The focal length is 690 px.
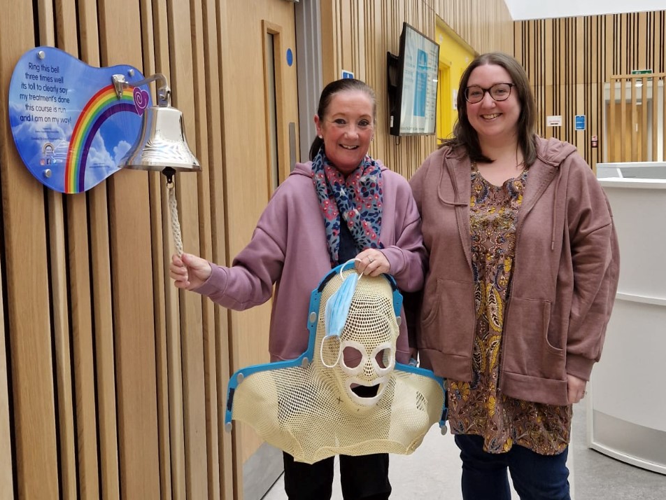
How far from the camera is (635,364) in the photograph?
3312mm

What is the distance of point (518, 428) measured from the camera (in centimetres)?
204

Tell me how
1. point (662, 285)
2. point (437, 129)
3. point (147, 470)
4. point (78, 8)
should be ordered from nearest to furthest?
point (78, 8) < point (147, 470) < point (662, 285) < point (437, 129)

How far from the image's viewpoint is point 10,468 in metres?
1.57

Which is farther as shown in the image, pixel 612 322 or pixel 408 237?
pixel 612 322

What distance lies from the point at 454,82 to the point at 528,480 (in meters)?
6.73

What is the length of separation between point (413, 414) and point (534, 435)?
0.40 metres

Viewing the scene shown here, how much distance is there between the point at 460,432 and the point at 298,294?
2.22 feet

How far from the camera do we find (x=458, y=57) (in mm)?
8355

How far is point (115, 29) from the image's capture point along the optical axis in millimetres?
1908

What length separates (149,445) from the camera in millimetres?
2129

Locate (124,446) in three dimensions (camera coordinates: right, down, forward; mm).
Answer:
(-607, 571, 1998)

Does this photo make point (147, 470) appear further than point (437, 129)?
No

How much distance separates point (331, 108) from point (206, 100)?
2.26ft

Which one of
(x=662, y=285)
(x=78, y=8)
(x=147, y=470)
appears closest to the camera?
(x=78, y=8)

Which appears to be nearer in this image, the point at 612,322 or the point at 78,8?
the point at 78,8

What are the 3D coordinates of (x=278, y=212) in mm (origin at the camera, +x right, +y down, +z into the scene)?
(-153, -105, 1935)

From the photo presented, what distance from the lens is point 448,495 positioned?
3.14 meters

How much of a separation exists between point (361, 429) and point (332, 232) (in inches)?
21.1

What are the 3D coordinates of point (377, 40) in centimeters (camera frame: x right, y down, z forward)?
(31, -144, 474)

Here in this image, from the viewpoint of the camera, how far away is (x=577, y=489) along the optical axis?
3194 millimetres

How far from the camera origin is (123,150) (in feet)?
6.32

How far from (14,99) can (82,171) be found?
0.27 metres
